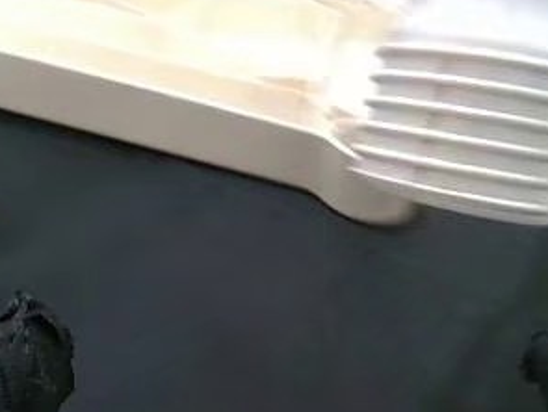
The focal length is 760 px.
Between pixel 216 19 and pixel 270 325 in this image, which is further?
pixel 216 19

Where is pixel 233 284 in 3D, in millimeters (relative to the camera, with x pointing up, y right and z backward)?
(-33, -17, -312)

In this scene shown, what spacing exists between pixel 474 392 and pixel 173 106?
21.6 cm

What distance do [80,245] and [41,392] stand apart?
0.240 m

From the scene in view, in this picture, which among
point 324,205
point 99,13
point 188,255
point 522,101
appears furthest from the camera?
point 99,13

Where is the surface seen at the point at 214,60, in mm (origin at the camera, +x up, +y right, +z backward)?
(87, -35, -455)

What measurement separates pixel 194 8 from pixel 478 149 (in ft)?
1.221

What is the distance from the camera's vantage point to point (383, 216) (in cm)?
37.8

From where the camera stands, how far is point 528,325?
32.0 cm

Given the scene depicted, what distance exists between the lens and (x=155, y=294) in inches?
11.72

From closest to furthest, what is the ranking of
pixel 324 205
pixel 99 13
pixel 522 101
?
pixel 522 101 → pixel 324 205 → pixel 99 13

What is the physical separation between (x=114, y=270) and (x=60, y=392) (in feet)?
0.719

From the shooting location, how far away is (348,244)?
14.03 inches

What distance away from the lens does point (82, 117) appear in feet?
1.343

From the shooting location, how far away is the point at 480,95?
208mm

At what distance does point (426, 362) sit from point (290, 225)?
105 millimetres

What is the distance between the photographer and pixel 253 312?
297 mm

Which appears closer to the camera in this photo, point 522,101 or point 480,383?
point 522,101

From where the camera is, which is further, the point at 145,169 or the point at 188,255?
the point at 145,169

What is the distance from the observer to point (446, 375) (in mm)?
282

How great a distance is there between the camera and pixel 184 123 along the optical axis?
15.80 inches

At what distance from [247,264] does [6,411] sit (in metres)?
0.252

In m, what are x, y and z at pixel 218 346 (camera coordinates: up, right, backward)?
(-0.052, -0.020, -0.276)
